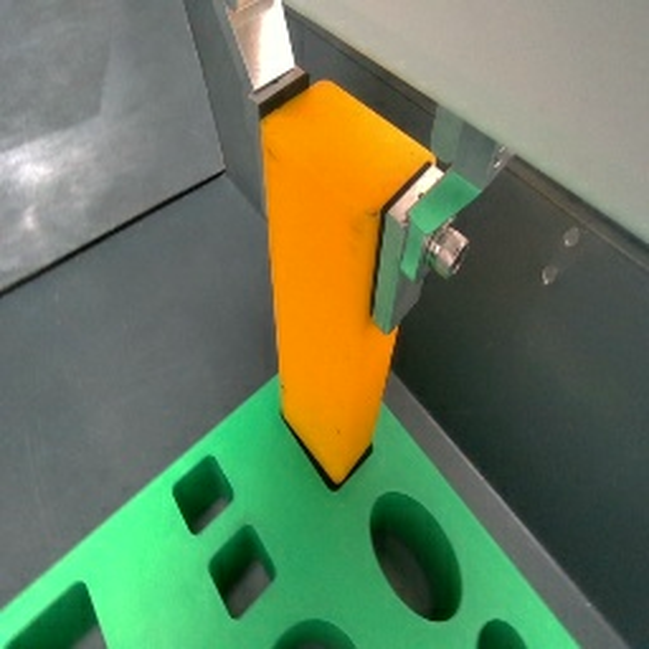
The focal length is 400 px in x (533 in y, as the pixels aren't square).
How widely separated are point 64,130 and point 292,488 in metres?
0.33

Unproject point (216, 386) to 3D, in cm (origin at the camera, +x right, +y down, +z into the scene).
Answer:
(-7.9, 3.7, 31.0)

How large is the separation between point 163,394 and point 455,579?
22.3 cm

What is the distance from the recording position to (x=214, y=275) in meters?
0.37

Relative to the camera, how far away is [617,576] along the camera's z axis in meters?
0.23

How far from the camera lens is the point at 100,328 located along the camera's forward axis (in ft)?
1.09

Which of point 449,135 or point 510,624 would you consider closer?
point 449,135

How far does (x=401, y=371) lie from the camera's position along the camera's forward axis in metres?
0.32

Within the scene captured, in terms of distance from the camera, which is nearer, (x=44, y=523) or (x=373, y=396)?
(x=373, y=396)

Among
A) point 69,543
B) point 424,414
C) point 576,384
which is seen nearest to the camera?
point 576,384

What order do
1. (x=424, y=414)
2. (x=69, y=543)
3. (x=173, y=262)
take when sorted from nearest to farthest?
(x=69, y=543), (x=424, y=414), (x=173, y=262)

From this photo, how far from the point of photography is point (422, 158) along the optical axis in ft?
0.39

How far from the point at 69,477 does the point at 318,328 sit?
21.8cm

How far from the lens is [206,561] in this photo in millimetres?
202

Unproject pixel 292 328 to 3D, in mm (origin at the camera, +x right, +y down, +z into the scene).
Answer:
(-11, 1, 176)

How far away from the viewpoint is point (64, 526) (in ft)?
0.83

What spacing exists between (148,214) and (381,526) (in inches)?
12.50

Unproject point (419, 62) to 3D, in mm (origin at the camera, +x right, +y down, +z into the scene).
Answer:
(20, -38, 76)

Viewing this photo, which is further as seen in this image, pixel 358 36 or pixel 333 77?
pixel 333 77

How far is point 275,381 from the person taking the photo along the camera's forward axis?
0.849ft

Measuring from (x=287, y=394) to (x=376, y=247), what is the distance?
0.12 meters

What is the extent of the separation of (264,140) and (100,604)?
18.2 cm

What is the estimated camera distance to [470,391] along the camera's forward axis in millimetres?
280
